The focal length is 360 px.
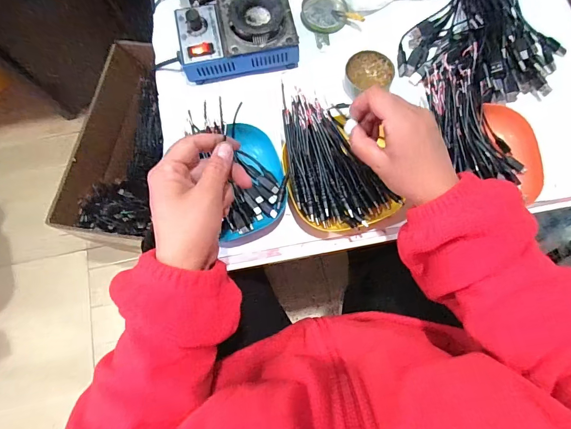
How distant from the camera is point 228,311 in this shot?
319 millimetres

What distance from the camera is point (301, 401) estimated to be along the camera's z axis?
0.262 m

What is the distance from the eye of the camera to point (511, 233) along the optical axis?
0.312m

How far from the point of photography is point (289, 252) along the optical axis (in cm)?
43.5

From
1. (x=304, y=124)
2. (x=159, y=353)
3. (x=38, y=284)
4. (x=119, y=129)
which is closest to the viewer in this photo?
(x=159, y=353)

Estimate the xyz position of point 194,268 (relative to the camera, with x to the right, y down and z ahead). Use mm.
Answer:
(-72, 43, 296)

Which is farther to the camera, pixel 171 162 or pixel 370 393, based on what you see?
pixel 171 162

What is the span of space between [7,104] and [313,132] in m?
1.053

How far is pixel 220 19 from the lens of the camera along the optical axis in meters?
0.474

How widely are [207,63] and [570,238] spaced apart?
0.788 metres

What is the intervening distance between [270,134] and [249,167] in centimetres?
5.0

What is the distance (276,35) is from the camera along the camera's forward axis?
0.464 metres

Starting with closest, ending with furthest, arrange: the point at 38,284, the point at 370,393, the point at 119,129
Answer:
1. the point at 370,393
2. the point at 119,129
3. the point at 38,284

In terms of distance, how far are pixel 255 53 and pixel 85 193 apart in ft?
1.796

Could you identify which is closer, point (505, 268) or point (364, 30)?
point (505, 268)

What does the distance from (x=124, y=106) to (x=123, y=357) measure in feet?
2.427

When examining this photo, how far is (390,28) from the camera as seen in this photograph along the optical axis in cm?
50.3

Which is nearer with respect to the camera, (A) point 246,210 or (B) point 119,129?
(A) point 246,210

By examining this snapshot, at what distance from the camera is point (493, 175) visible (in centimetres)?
41.7

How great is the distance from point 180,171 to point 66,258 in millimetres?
939

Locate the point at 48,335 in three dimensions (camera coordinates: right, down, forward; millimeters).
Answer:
(-667, 341, 1066)

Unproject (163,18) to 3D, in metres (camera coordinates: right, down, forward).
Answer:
(-0.174, -0.282, 0.535)

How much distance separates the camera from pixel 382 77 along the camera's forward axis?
0.470 m
